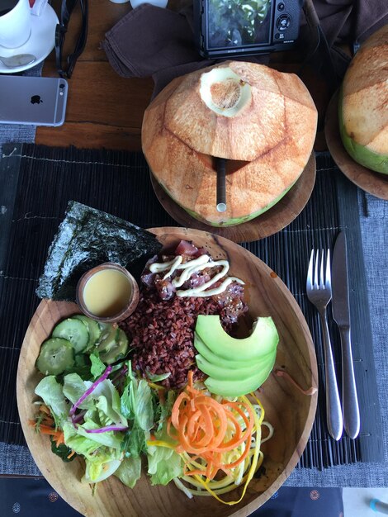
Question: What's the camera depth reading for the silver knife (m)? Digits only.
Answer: 0.71

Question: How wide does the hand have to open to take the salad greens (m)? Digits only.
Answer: 0.11

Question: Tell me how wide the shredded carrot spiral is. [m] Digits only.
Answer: 0.08

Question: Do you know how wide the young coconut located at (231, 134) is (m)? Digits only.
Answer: 0.16

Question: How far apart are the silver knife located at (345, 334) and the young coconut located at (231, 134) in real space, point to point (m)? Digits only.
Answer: 0.23

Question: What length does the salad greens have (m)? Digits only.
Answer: 0.15

